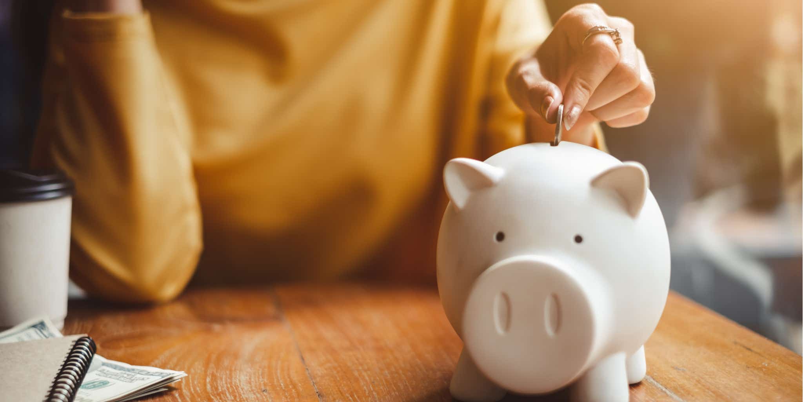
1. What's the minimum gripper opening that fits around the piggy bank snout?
8.3 cm
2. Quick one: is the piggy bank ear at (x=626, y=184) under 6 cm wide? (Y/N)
Y
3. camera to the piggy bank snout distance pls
53.1 cm
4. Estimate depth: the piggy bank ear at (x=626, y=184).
54.4 cm
